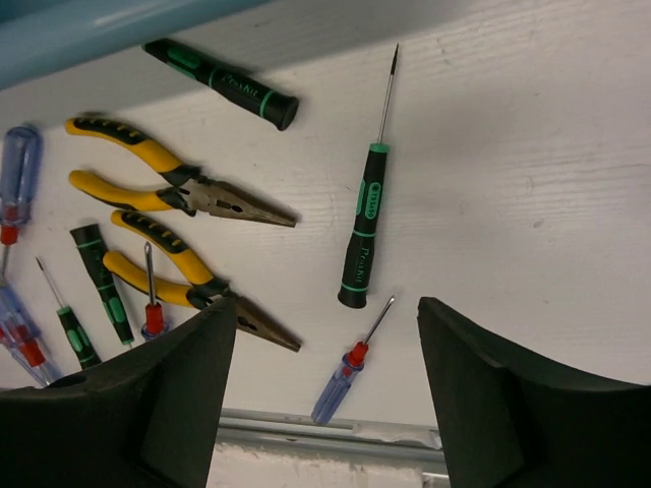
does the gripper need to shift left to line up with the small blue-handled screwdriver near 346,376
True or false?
false
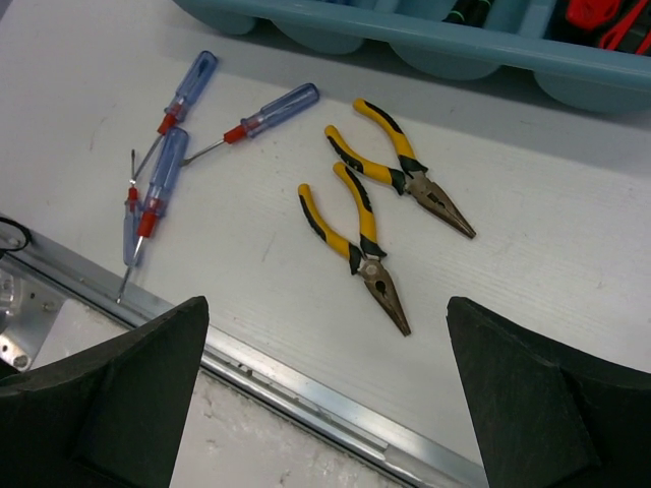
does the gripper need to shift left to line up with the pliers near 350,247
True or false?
false
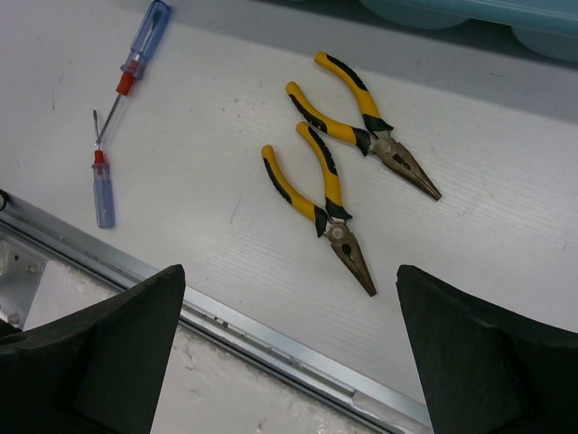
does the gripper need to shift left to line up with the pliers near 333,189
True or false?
false
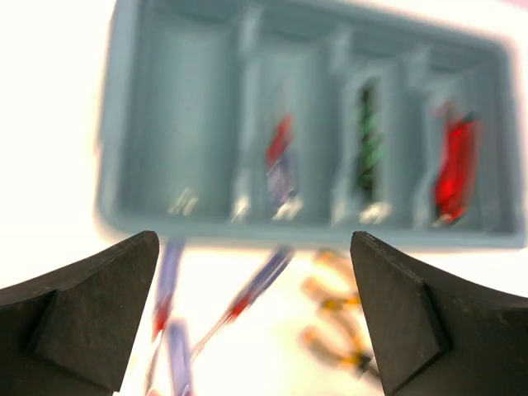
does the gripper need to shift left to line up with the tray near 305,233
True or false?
false
